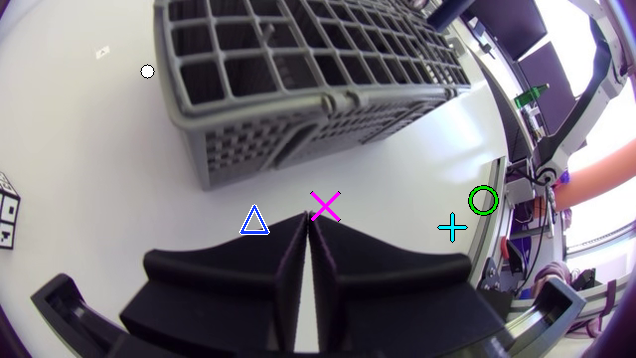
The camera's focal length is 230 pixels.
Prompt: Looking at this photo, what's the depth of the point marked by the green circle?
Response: 32.8 centimeters

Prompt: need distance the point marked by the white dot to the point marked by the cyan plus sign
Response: 41.8 centimeters

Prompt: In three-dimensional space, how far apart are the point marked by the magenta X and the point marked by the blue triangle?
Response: 6.4 centimeters

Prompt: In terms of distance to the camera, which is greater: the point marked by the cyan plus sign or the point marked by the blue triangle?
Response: The point marked by the cyan plus sign

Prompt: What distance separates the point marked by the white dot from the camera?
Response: 16.5 centimeters

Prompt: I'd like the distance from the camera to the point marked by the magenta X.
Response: 19.8 centimeters

